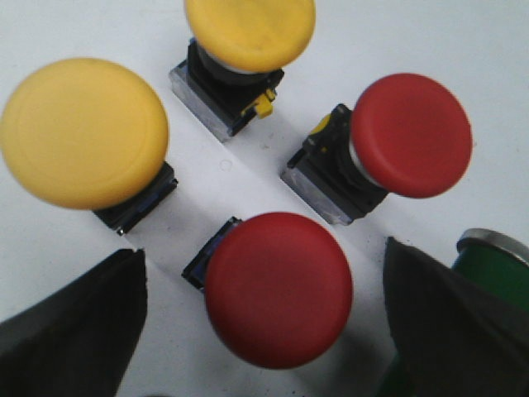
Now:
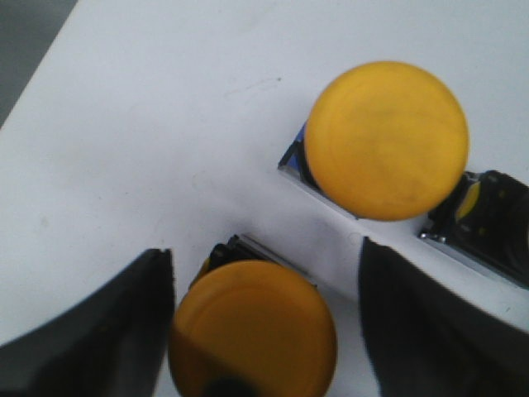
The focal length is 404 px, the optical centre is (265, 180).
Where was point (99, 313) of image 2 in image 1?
on the gripper
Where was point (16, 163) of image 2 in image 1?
out of view
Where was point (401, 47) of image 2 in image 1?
hidden
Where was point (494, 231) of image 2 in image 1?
[333, 149]
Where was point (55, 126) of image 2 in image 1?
out of view
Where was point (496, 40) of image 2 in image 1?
[375, 43]
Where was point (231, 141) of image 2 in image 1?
[133, 51]
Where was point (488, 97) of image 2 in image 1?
[360, 83]
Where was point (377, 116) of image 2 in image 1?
out of view
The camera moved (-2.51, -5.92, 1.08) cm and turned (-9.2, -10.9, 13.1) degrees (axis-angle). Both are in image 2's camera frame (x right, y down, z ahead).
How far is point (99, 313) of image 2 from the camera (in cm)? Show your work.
In image 1: it moves with the camera, so can't triangulate
Estimated depth ≈ 8.2 cm
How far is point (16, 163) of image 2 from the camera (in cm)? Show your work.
In image 1: out of view, so can't triangulate
Estimated depth ≈ 16.8 cm
